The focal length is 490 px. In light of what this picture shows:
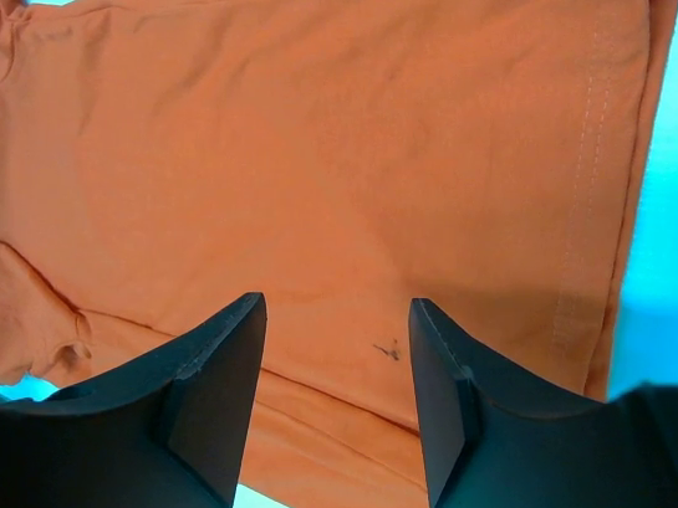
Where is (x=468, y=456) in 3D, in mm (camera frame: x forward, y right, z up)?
(72, 19, -30)

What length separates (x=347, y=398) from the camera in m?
0.28

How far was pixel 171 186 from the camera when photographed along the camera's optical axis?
320mm

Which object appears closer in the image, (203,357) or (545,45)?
(203,357)

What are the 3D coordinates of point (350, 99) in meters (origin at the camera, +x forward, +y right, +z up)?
(0.230, 0.005, 0.073)

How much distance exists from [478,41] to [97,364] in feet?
1.34

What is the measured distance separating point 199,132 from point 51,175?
185 millimetres

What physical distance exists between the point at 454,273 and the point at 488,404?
0.16 metres

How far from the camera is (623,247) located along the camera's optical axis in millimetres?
181

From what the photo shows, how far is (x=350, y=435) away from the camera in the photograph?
28.4 cm

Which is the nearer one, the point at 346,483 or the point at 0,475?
the point at 0,475

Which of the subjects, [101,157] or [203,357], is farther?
[101,157]

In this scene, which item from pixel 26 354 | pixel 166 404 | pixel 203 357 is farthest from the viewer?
pixel 26 354

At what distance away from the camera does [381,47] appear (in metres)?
0.21

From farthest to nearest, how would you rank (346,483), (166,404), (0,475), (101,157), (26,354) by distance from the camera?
1. (26,354)
2. (101,157)
3. (346,483)
4. (166,404)
5. (0,475)

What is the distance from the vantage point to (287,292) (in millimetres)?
286

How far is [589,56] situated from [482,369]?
0.458ft

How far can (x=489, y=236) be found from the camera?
21.0cm

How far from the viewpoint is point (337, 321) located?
27.1 centimetres

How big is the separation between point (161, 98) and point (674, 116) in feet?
0.88

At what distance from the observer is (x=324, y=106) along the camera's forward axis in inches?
9.40

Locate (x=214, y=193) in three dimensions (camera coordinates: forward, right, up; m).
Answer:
(0.298, -0.075, 0.037)

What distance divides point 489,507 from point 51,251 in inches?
18.11
